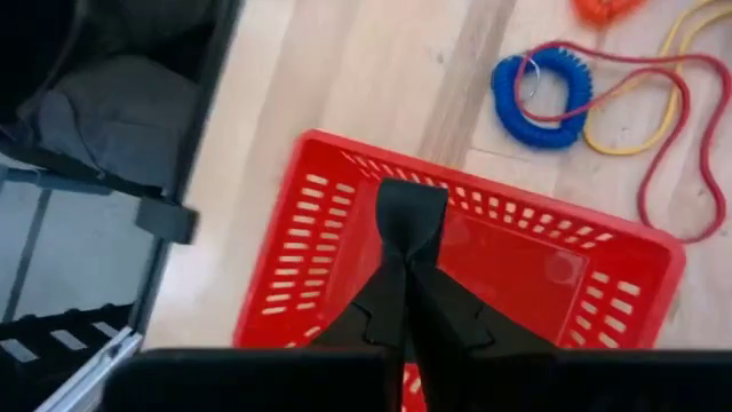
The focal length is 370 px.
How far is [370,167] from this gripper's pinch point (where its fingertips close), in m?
0.084

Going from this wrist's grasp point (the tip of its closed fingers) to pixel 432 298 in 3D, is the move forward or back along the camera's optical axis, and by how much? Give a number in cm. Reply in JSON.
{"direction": "back", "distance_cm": 3.2}

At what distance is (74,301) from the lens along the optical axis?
4.648ft

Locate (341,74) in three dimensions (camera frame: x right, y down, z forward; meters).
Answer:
(-0.016, -0.083, 0.231)

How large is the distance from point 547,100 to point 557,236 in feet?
0.229

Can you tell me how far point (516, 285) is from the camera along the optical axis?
183 mm

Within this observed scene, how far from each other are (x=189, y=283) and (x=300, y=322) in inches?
4.26

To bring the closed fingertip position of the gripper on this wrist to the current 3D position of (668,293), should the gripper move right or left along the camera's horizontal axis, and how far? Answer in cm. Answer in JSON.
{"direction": "right", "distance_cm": 8.6}

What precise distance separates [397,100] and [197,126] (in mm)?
152

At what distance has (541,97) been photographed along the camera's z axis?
185mm

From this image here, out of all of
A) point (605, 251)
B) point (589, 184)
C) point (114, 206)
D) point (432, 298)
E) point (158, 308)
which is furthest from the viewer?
point (114, 206)

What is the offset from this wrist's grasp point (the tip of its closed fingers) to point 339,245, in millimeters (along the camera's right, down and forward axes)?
(-27, 3, 106)

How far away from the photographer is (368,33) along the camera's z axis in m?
0.227

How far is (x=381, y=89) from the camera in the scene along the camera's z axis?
0.722 feet

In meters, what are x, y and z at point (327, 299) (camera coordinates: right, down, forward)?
(-0.023, 0.053, 0.215)

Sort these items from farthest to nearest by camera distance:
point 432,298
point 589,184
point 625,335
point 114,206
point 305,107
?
1. point 114,206
2. point 305,107
3. point 589,184
4. point 625,335
5. point 432,298

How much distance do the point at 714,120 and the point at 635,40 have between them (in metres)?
0.050

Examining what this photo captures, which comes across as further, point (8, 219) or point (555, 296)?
point (8, 219)

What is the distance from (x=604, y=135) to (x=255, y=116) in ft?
0.678

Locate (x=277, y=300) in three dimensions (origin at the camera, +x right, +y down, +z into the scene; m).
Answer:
(-0.045, 0.046, 0.185)

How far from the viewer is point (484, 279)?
0.619ft

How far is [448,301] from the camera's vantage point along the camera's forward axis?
2.93 inches

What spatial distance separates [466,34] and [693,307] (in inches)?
6.67

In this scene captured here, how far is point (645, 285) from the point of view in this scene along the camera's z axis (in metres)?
0.126

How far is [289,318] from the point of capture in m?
0.194

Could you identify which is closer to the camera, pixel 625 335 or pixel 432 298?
pixel 432 298
